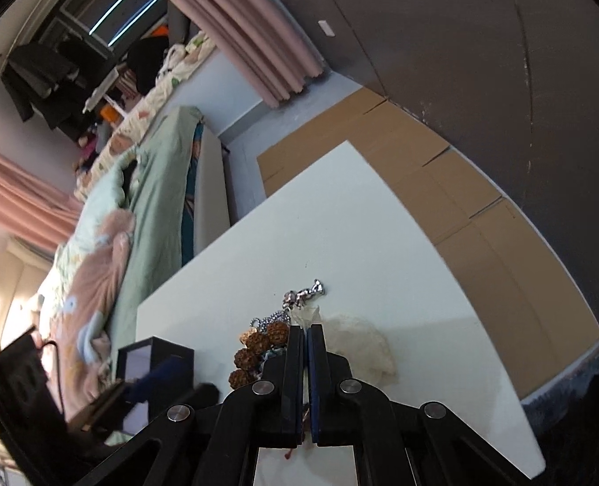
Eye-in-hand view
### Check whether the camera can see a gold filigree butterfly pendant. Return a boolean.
false

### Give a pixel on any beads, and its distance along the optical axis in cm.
253,349, 19.9cm

